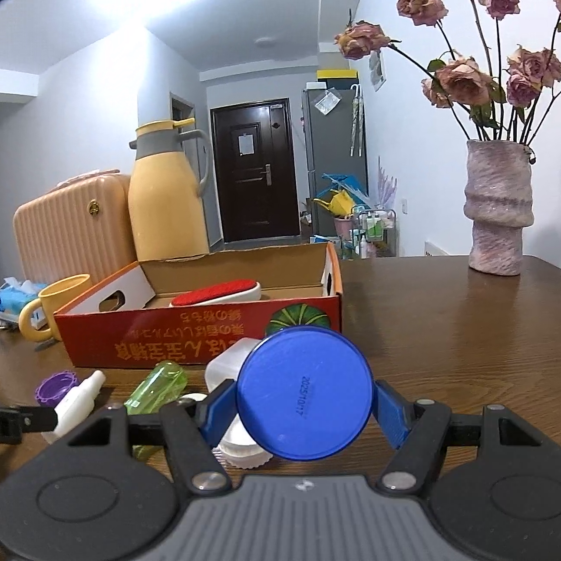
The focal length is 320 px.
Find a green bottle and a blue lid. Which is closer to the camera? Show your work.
Green bottle: at (166, 383), depth ≈ 24.7 cm
Blue lid: at (305, 381), depth ≈ 13.5 cm
Comparison: 13.5 < 24.7
Closer: blue lid
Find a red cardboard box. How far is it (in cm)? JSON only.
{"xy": [122, 325], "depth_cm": 28.8}
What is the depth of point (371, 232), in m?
1.909
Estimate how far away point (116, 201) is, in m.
0.485
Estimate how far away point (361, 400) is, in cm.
13.1
